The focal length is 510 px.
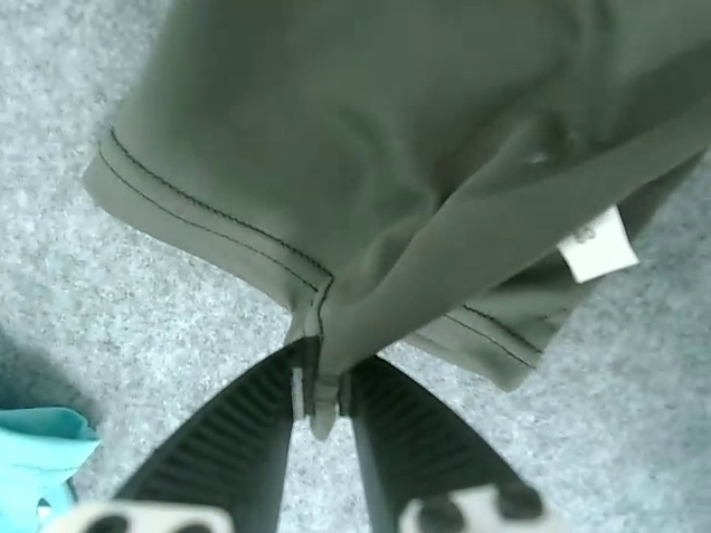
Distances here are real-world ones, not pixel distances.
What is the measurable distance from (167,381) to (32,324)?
0.145 feet

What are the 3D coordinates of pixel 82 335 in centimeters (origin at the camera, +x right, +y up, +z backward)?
(-8.6, -2.2, -15.9)

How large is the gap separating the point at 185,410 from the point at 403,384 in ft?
0.32

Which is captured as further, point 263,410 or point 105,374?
point 105,374

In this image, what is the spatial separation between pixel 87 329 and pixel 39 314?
0.01 m

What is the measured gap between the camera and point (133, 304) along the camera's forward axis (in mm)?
155

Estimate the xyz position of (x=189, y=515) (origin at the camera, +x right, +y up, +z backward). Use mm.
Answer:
(-24, -37, -75)

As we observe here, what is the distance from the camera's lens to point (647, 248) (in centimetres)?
16.2

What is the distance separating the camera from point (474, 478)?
8.5cm

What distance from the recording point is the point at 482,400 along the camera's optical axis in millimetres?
186

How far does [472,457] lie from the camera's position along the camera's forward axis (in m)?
0.09

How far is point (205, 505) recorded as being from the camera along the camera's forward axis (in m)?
0.08

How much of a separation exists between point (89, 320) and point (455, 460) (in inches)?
4.76

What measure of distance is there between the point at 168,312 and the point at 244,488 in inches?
3.38

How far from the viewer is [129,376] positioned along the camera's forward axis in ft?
0.55

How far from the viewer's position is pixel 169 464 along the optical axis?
0.287ft

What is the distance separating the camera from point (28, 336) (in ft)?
0.52

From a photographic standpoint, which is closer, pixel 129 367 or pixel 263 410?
pixel 263 410

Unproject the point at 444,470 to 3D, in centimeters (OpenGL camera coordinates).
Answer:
(1.5, -3.5, -8.8)
